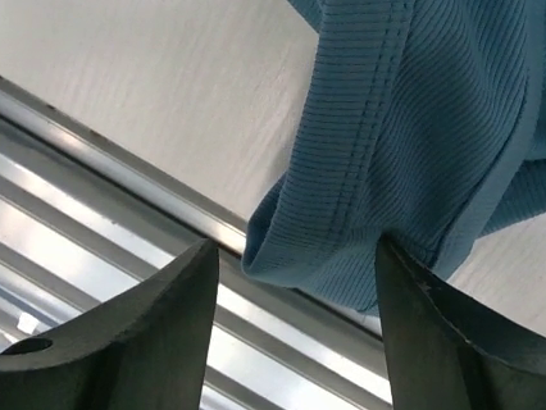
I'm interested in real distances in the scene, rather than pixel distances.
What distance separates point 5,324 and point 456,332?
0.22m

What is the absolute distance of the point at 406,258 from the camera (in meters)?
0.12

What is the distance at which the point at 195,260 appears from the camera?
119 millimetres

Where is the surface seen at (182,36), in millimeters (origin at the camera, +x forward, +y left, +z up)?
(173, 31, 58)

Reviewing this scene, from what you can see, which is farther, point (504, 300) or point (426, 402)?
point (504, 300)

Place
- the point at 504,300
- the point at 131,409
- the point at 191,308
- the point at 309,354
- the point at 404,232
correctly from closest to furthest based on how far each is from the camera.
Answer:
the point at 131,409, the point at 191,308, the point at 404,232, the point at 504,300, the point at 309,354

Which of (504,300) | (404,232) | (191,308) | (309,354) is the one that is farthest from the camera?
(309,354)

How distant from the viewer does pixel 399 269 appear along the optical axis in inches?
4.54

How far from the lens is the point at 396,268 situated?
0.389 ft

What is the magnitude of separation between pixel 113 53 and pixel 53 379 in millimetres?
152

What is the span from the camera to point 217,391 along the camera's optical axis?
22.4cm

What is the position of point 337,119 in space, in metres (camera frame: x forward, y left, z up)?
(0.114, -0.015, 0.020)

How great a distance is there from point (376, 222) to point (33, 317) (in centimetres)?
17.2

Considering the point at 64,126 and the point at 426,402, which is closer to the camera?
the point at 426,402

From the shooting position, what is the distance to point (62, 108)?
0.641ft

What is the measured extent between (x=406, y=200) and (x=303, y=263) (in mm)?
32

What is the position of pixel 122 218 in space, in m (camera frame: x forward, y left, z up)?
(0.207, 0.060, -0.005)

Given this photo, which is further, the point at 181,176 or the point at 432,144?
the point at 181,176

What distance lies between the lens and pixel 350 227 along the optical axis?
130 mm

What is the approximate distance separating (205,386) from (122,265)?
6.4 cm

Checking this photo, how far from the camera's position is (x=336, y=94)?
111mm

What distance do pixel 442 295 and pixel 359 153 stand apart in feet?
0.12

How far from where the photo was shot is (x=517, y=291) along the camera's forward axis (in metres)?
0.18
